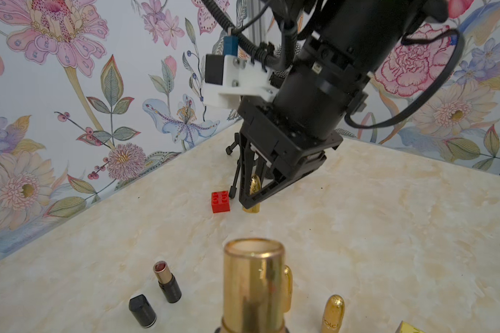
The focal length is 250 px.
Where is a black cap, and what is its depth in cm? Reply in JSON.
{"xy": [140, 307], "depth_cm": 28.6}
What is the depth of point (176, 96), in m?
0.604
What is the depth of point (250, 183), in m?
0.245
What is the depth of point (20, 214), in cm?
44.1
